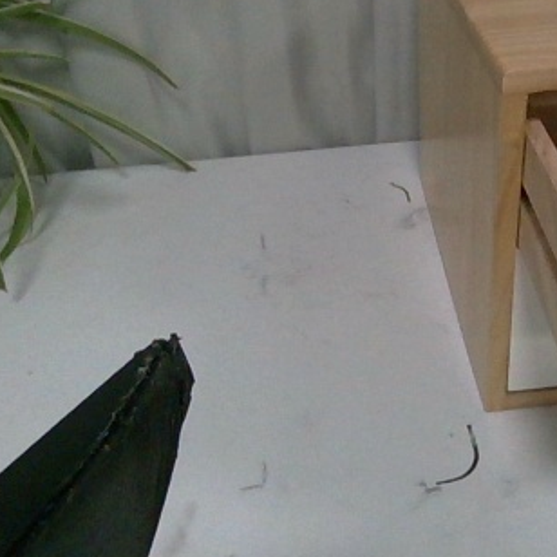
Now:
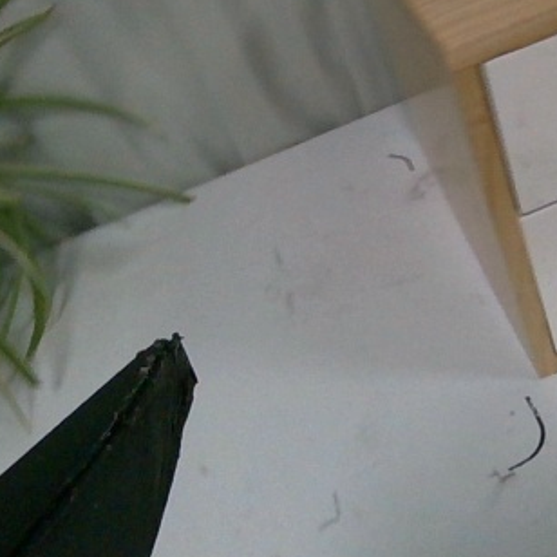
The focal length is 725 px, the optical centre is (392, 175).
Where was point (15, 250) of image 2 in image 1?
[17, 161]
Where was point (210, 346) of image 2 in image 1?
[177, 304]
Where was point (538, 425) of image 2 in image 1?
[472, 452]
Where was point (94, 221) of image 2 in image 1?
[94, 163]
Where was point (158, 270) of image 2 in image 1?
[143, 223]
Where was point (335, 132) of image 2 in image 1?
[344, 150]
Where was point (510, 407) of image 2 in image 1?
[451, 430]
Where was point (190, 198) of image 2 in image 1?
[192, 168]
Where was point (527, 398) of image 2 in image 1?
[468, 426]
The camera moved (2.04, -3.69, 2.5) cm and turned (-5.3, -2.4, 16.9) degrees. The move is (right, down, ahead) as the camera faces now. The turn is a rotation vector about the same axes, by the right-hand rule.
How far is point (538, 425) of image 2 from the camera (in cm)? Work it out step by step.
In image 1: (472, 452)
Lens distortion: small
Without the rotation = (472, 452) rotated by (5.3, 2.4, -16.9) degrees = (566, 342)
Parallax in y = 342 - 425 = -83 px
Pixels from centre = 342 - 175 = 167 px
Depth = (focal length * move down - pixels from centre * move ahead) / parallax = (725 * (-3.69) - 167 * 2.5) / (-83) = (-2675.25 - 417.5) / (-83) = -3092.75 / (-83) = 37.3 cm
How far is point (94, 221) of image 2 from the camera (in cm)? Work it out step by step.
In image 1: (94, 163)
Lens distortion: small
Without the rotation = (94, 163) rotated by (5.3, 2.4, -16.9) degrees = (128, 179)
Parallax in y = 179 - 221 = -42 px
Pixels from centre = 179 - 175 = 4 px
Depth = (focal length * move down - pixels from centre * move ahead) / parallax = (725 * (-3.69) - 4 * 2.5) / (-42) = (-2675.25 - 10) / (-42) = -2685.25 / (-42) = 63.9 cm
